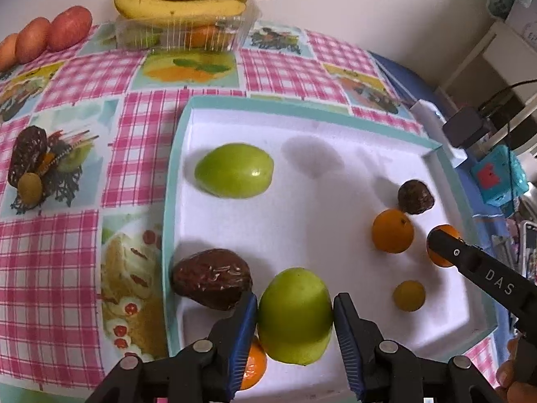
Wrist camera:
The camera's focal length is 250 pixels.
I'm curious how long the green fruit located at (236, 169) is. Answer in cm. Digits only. 5.2
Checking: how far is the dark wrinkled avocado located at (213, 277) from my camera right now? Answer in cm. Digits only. 12.5
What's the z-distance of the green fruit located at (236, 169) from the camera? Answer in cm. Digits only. 14.9
